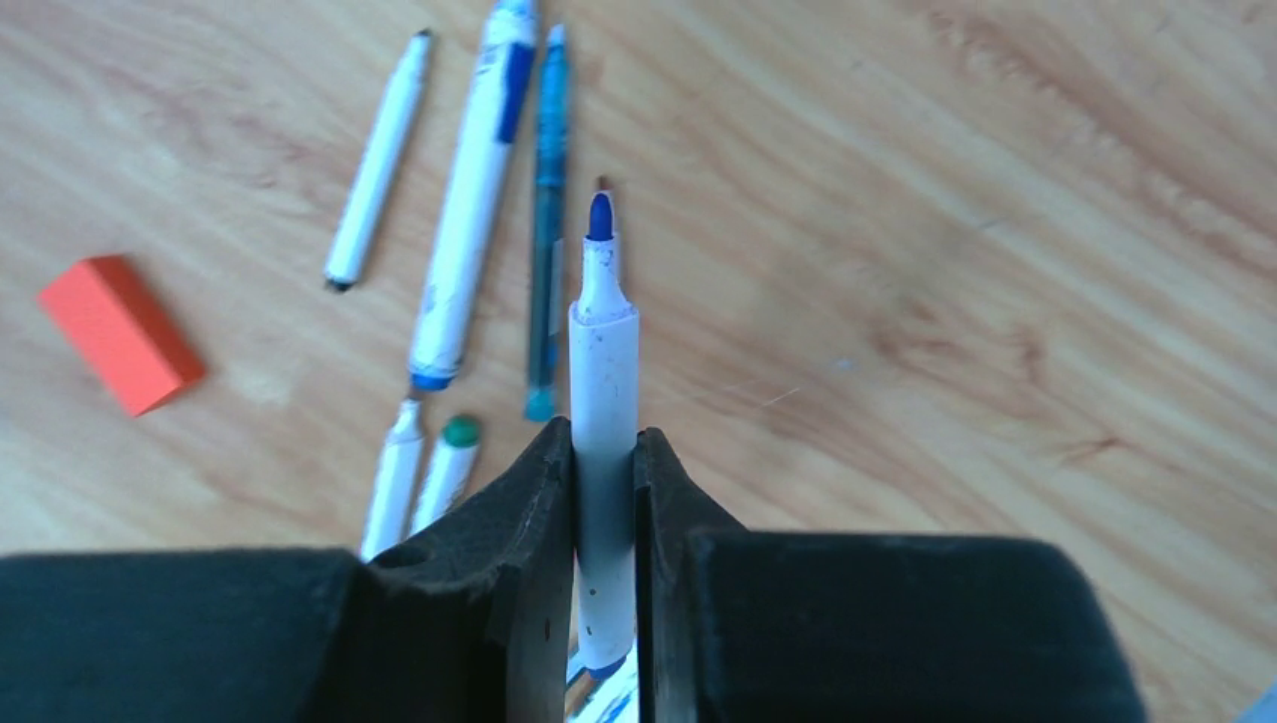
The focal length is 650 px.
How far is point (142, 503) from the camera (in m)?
0.243
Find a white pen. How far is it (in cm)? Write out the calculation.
Position in the image: (503, 68)
Opposite edges: (447, 188), (498, 200)
Size in pixels = √((498 − 447)² + (200 − 188)²) = 52 px
Physical size ≈ 1.5 cm
Depth = focal length × physical size / size in pixels = 650 × 1.5 / 52 = 18.8 cm
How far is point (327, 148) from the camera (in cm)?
20.5
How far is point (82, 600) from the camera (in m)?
0.032
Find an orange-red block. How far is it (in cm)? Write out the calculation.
Position in the image: (100, 302)
Opposite edges: (72, 265), (169, 398)
Size in pixels = √((169 − 72)² + (398 − 265)²) = 165 px
Physical size ≈ 5.2 cm
Depth = focal length × physical size / size in pixels = 650 × 5.2 / 165 = 20.5 cm
